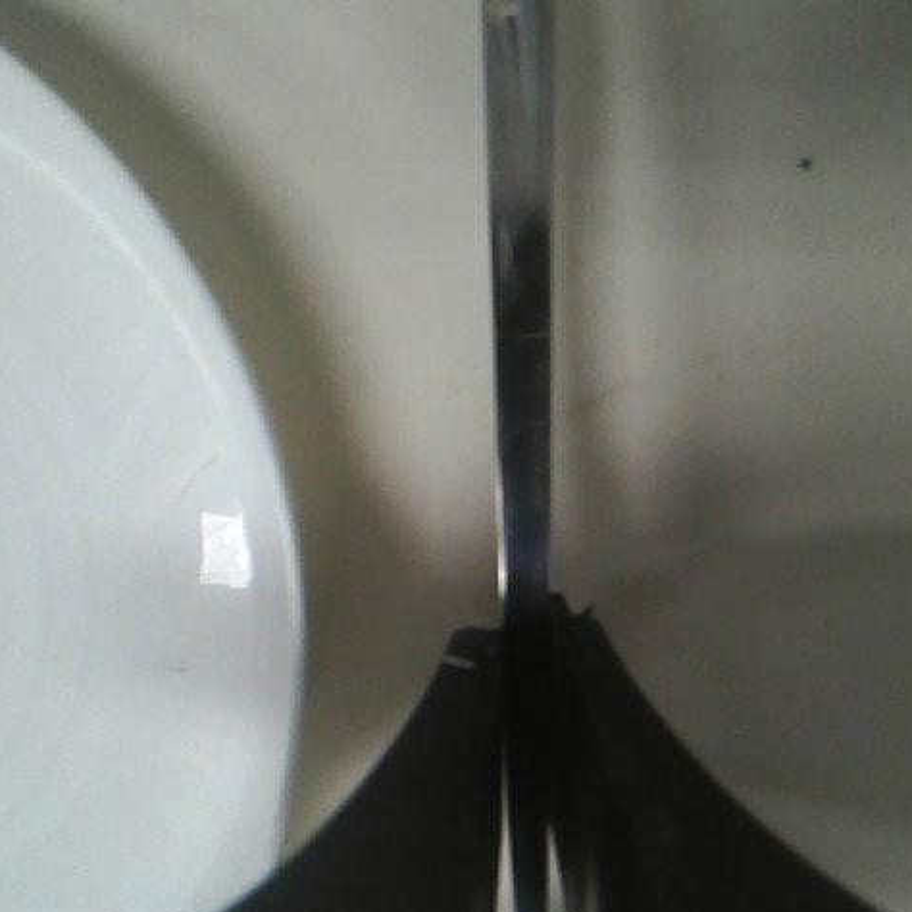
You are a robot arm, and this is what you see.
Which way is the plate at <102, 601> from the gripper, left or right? left
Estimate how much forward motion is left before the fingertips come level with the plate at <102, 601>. 0.025 m
